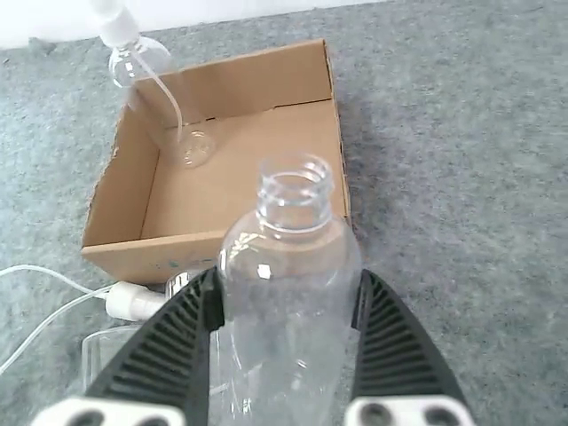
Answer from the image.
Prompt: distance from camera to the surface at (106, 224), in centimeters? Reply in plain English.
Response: Measured from the camera, the surface at (106, 224) is 32.2cm away.

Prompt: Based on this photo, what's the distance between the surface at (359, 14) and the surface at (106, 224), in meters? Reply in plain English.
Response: A string stretched from the surface at (359, 14) to the surface at (106, 224) would measure 0.385m.

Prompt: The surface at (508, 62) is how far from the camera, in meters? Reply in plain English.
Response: The surface at (508, 62) sits 0.416m from the camera.

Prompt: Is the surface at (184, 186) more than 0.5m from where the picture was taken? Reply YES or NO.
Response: NO

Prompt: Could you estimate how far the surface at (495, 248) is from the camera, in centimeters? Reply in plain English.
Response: The estimated depth of the surface at (495, 248) from the camera is 31.4cm.

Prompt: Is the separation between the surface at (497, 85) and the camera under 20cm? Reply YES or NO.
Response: NO

